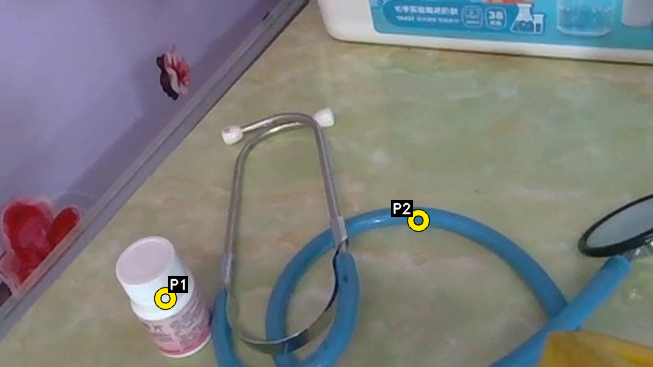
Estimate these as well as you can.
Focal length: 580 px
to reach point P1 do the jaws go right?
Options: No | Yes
No
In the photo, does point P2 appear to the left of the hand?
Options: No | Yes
No
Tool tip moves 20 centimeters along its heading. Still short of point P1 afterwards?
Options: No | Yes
No
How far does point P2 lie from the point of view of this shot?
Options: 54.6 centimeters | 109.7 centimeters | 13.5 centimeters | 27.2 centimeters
27.2 centimeters
